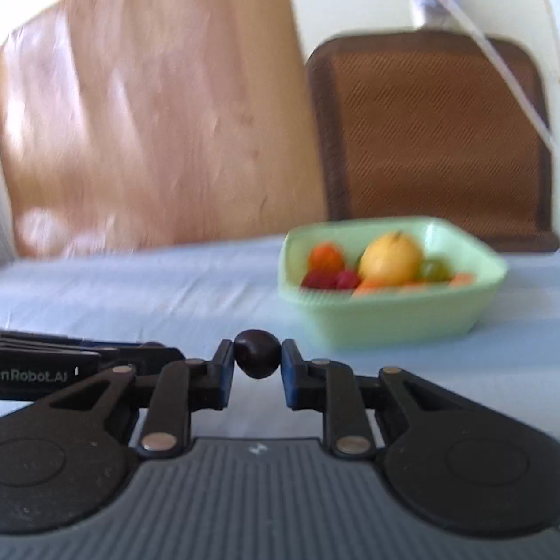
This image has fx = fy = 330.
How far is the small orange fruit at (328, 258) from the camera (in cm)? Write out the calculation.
Actual size ≈ 3.5 cm
Edges: (308, 258), (343, 258)
Size in the image = 343 - 308 = 35 px
Depth = focal length · actual size / size in the image = 330 · 3.5 / 35 = 33.0 cm
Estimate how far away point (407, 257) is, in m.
0.247
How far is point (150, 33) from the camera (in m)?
0.427
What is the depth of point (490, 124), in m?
0.349
